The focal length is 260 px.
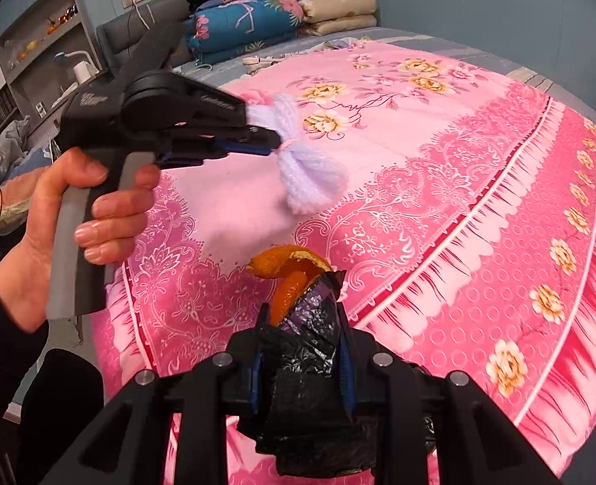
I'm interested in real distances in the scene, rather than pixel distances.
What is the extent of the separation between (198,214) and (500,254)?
390 mm

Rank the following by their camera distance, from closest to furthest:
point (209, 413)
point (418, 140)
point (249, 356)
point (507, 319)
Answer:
point (209, 413), point (249, 356), point (507, 319), point (418, 140)

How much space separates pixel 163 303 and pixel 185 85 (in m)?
0.230

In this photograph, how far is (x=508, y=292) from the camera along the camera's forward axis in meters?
0.197

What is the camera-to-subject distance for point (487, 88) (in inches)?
17.69

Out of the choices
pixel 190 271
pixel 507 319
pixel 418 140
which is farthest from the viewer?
pixel 418 140

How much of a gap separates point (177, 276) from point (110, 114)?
8.61 inches

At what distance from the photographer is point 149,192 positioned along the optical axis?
150 millimetres

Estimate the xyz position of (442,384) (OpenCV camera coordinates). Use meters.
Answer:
(0.046, 0.046, 0.064)

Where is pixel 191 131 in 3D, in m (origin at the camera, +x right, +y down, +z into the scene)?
(-0.074, -0.077, 0.157)

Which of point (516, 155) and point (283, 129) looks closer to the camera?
point (283, 129)

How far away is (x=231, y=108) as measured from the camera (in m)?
0.154

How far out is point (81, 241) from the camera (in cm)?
11.0

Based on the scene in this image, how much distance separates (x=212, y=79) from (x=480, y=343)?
1157 mm

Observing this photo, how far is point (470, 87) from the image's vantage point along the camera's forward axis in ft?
1.518

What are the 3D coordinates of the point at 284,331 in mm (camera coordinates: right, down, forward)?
(-5, 33, 94)

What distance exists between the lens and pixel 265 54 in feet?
3.344

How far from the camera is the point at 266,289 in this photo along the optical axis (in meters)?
0.256

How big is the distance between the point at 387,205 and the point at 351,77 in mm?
475

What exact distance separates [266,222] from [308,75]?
1.791 feet

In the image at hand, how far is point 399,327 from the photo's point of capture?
20.8 centimetres

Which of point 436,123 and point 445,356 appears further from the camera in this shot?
point 436,123

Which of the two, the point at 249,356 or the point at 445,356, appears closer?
the point at 249,356
